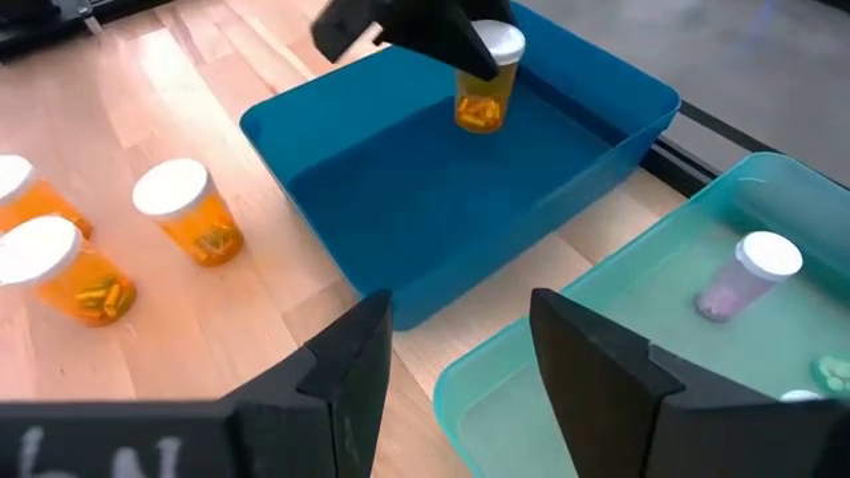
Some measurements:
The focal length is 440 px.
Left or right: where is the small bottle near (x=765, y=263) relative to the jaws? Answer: Right.
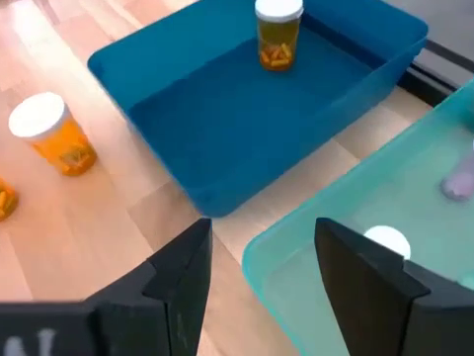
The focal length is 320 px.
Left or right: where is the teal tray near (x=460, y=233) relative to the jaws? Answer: Right.
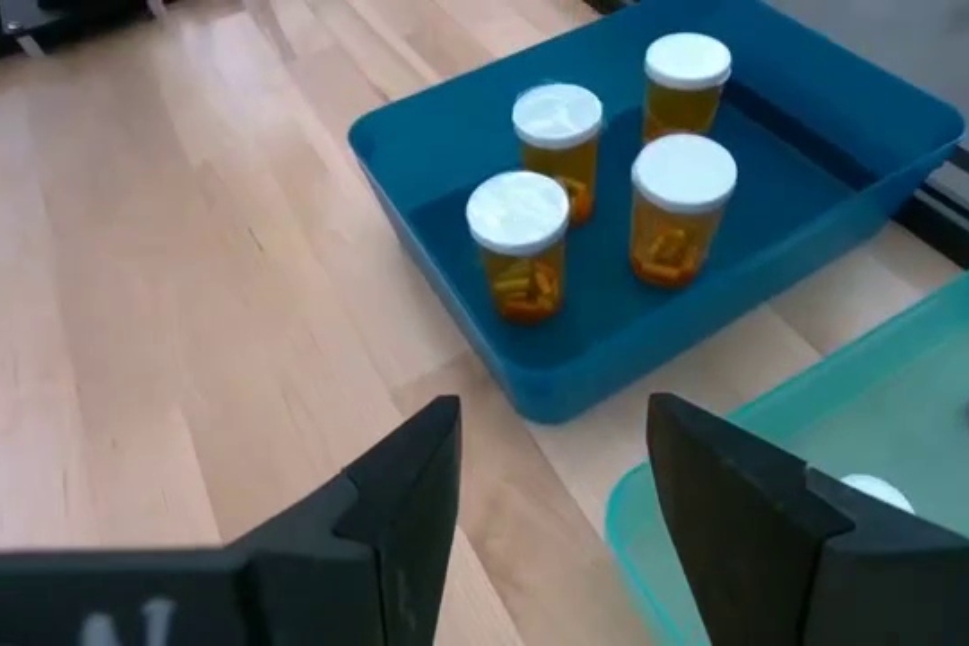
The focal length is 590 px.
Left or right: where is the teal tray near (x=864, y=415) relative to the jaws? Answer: Right.
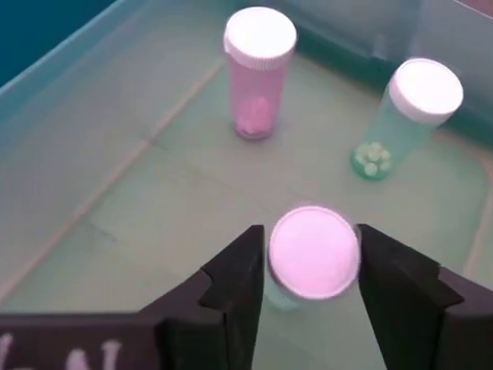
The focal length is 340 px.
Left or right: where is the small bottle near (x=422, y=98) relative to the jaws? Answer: Right.
